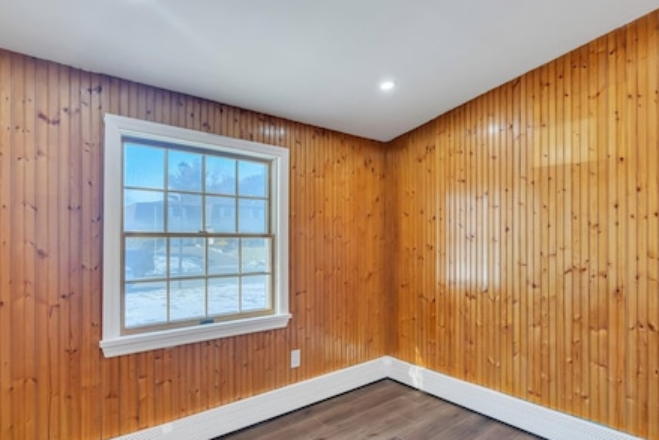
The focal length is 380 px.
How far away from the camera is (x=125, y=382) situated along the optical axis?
7.29 ft

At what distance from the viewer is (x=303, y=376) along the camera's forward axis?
119 inches

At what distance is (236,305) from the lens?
9.06 ft

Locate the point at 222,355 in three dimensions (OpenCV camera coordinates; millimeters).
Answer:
(-751, 960, 2610)

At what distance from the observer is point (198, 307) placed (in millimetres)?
2576

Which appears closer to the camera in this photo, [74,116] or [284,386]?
[74,116]

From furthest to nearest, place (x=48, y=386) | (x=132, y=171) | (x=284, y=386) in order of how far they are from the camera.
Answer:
1. (x=284, y=386)
2. (x=132, y=171)
3. (x=48, y=386)

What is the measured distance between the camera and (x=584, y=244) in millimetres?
2451

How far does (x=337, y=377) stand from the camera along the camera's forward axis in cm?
321

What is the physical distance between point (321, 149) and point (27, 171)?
2012 mm

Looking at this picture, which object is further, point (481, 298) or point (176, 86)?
point (481, 298)

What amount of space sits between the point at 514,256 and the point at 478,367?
0.95 meters

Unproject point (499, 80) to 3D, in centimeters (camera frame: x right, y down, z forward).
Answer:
(126, -103, 284)

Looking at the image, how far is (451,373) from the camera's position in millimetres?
3151

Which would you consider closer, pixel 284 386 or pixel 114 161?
pixel 114 161

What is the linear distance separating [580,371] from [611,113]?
167 cm

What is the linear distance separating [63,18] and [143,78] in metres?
0.54

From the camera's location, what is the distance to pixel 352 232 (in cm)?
344

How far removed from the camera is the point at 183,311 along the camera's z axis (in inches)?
98.9

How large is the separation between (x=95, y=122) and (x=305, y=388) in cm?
238

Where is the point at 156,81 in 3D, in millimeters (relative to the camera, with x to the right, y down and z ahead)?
(-1058, -839, 2358)

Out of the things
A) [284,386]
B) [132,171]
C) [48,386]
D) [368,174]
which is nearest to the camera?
[48,386]

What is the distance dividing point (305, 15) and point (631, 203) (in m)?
2.17
